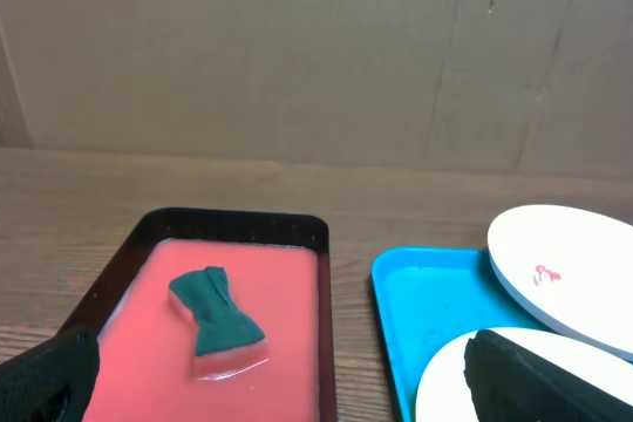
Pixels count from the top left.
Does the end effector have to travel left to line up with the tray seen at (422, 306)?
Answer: No.
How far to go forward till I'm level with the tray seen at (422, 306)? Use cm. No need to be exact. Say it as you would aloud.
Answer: Nineteen centimetres.
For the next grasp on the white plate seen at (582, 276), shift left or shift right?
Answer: Right.
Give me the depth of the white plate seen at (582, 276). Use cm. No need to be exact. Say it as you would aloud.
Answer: Thirty-six centimetres.
